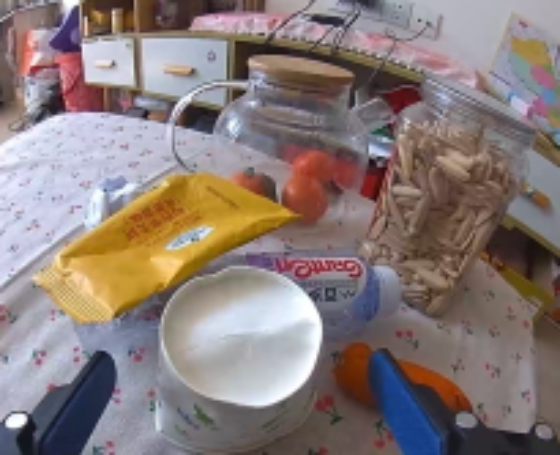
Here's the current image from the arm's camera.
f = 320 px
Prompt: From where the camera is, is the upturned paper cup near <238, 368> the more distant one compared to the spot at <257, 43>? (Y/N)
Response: N.

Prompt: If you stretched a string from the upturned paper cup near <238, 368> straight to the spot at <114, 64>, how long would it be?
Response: About 124.2 cm.

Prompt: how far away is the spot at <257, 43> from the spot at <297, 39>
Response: About 11.8 cm.

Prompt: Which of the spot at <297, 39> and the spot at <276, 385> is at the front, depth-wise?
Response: The spot at <276, 385>.

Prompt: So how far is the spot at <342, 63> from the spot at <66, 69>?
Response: About 126.1 cm.

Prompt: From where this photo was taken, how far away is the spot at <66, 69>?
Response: About 113.6 cm.

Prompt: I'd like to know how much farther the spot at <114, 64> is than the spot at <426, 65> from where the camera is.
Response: About 36.8 cm.

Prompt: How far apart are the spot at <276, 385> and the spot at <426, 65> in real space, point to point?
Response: About 73.5 cm.

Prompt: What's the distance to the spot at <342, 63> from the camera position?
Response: About 73.4 cm.

